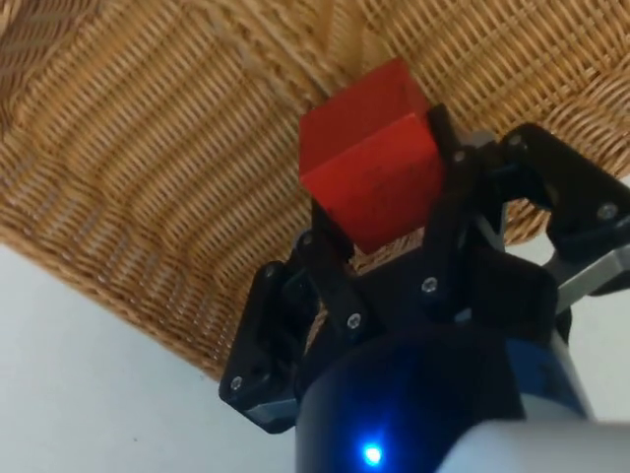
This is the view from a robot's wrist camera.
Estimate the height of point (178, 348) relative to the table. approx. 6.1 cm
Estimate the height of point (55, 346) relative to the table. approx. 0.0 cm
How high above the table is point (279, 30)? approx. 5.7 cm
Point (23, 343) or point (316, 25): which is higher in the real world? point (316, 25)
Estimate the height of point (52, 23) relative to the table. approx. 1.8 cm
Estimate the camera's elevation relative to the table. approx. 33.5 cm
